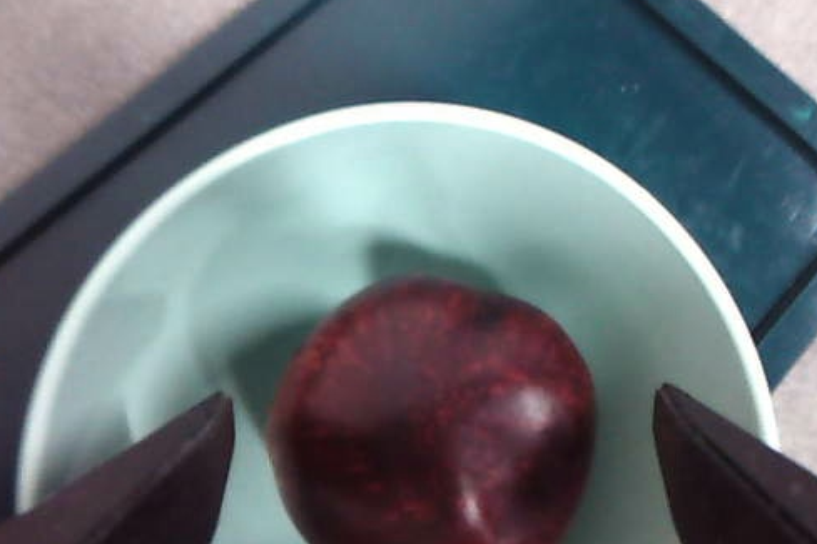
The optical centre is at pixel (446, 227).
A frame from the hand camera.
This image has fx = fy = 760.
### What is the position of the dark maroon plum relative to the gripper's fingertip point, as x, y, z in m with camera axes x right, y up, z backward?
(-0.003, -0.005, 0.002)

